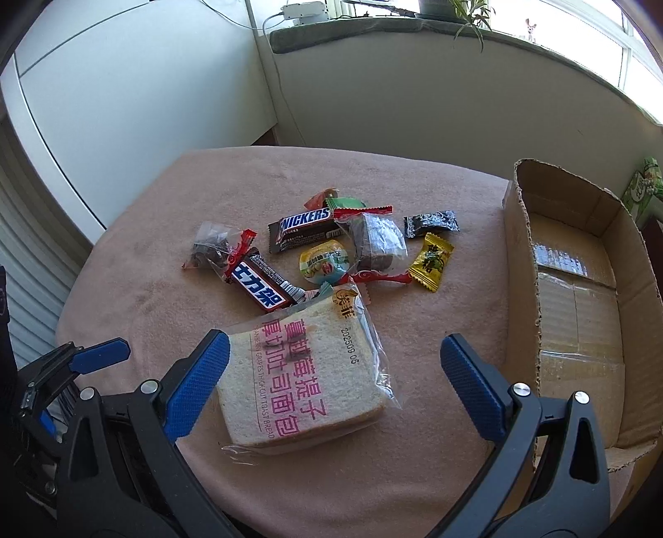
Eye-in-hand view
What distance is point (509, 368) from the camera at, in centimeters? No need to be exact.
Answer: 13 centimeters
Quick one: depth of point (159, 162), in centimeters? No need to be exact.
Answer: 43 centimeters
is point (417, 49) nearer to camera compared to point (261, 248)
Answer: no
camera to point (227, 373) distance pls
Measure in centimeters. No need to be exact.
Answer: 14 centimeters
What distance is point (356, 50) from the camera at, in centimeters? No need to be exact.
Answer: 47 centimeters
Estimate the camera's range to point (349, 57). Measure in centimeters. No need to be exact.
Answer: 49 centimeters
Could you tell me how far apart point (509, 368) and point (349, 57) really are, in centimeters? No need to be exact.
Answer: 70 centimeters
